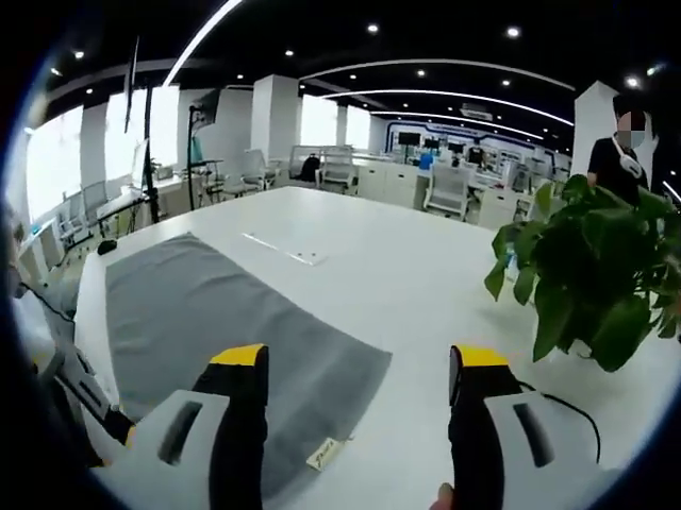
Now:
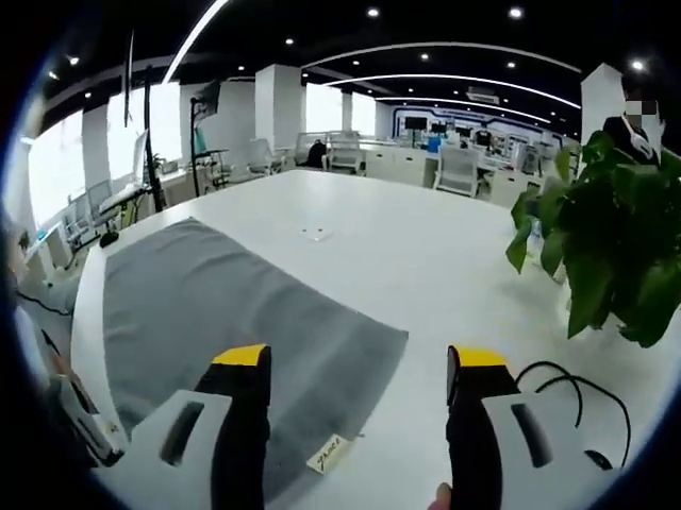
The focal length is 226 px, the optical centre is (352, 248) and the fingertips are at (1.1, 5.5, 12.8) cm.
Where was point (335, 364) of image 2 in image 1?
[328, 380]
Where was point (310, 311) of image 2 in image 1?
[305, 333]
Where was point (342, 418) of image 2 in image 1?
[334, 424]
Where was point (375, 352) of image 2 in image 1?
[362, 370]
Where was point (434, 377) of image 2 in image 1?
[418, 391]
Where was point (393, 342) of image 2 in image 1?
[378, 362]
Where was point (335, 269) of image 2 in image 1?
[328, 294]
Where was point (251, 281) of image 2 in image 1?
[251, 302]
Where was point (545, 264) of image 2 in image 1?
[517, 295]
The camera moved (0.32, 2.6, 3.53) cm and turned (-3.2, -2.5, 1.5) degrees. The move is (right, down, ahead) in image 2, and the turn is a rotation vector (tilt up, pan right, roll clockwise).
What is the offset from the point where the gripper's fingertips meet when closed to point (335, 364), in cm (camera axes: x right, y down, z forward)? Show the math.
In image 1: (328, 380)
Lens distortion: too large to triangulate
Depth by eye ≈ 20.7 cm
Right of the camera ≈ -1.7 cm
Down from the camera ≈ 11.9 cm
From the fingertips = (right, down, depth) - fingertips = (-1.7, 11.9, 20.7) - (1.1, 5.5, 12.8) = (-2.8, 6.4, 7.9) cm
Between the fingers? no
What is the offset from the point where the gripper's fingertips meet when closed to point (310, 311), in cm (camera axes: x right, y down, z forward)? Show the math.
In image 1: (305, 333)
Lens distortion: small
Corrected for the turn = (305, 333) rotated by (3.2, 2.5, -1.5) degrees = (318, 319)
Shift in x = 318 - 310 = 8 px, too small to triangulate
Depth by eye ≈ 27.5 cm
Right of the camera ≈ -5.3 cm
Down from the camera ≈ 8.1 cm
From the fingertips = (right, down, depth) - fingertips = (-5.3, 8.1, 27.5) - (1.1, 5.5, 12.8) = (-6.4, 2.6, 14.7) cm
Between the fingers? no
